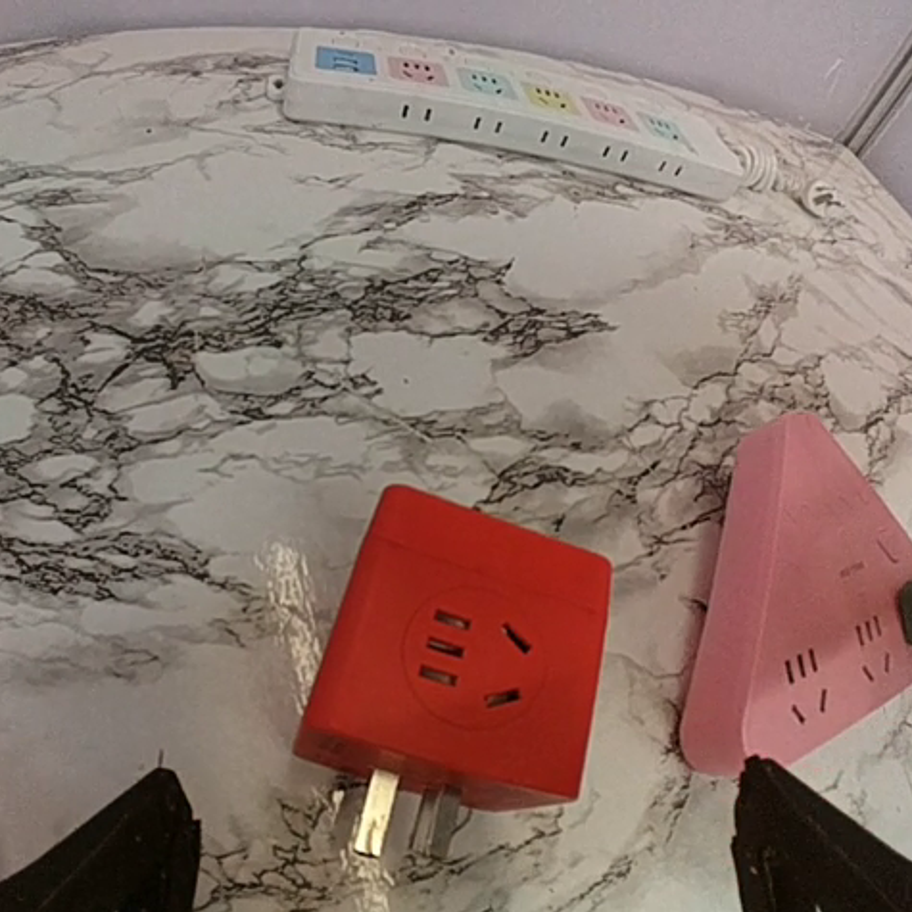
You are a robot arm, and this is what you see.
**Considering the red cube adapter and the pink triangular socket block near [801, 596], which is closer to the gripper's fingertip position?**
red cube adapter

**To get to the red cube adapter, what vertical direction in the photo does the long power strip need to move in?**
down

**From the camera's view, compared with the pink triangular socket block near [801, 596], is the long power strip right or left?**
left

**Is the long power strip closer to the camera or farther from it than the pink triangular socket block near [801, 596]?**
farther

